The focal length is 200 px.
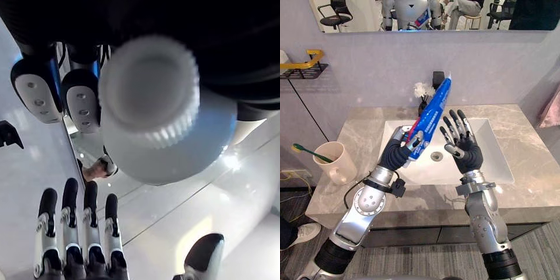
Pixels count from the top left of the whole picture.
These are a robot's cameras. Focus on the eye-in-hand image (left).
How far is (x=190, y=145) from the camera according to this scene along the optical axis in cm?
6.8

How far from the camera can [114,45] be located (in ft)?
0.22

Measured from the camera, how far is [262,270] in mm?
1244

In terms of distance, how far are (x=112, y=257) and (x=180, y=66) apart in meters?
0.17

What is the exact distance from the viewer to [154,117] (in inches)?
2.44

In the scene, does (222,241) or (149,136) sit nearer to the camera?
(149,136)

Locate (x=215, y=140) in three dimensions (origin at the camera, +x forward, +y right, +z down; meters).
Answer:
(0.068, 0.025, 0.000)

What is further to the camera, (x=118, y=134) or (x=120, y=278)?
(x=120, y=278)

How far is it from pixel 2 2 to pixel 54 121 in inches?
2.69

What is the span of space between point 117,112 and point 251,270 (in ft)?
5.21

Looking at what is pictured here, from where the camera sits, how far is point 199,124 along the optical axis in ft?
0.21

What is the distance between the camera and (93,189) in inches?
8.27

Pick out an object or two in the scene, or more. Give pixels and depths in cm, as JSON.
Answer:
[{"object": "ridged white cap", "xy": [149, 85], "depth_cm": 6.2}]

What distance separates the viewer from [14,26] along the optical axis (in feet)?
0.22

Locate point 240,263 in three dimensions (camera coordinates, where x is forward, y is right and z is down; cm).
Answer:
(128.2, 63.0, 77.7)

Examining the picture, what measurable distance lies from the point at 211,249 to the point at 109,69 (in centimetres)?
34.4

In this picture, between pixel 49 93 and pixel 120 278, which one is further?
pixel 120 278

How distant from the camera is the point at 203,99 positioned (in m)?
0.06
